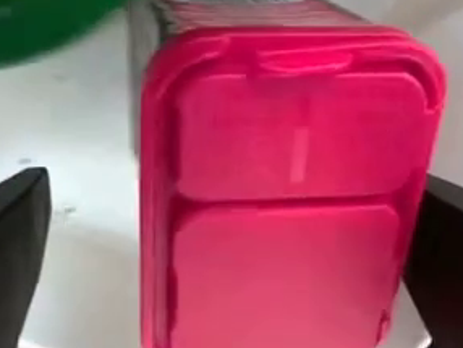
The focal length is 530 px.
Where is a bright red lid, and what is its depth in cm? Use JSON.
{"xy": [285, 190], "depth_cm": 8.1}
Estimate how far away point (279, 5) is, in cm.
9.4
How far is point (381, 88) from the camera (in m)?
0.07
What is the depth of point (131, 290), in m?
0.19
